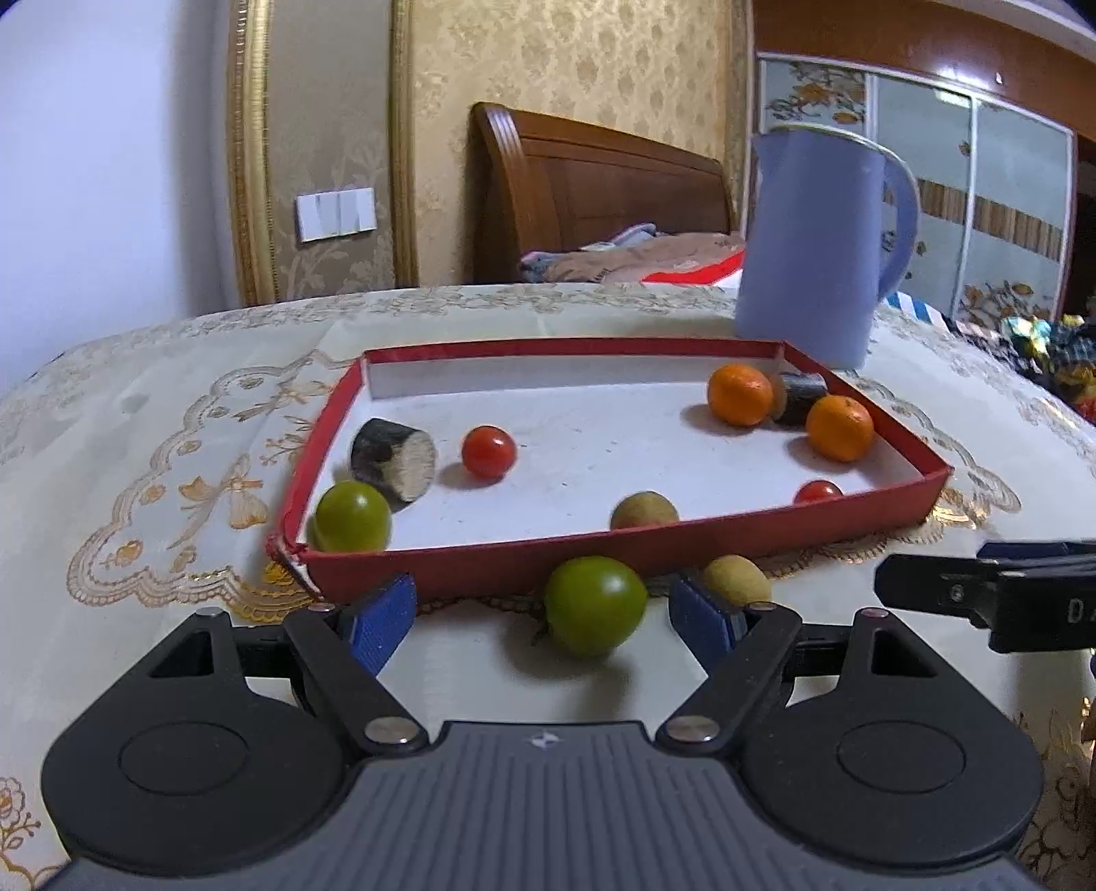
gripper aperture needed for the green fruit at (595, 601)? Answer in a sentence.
It measures about 3.3 centimetres.
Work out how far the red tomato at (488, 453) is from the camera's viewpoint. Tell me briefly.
Approximately 24.4 centimetres.
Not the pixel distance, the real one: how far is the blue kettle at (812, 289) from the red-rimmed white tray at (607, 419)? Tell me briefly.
About 26.1 centimetres apart.
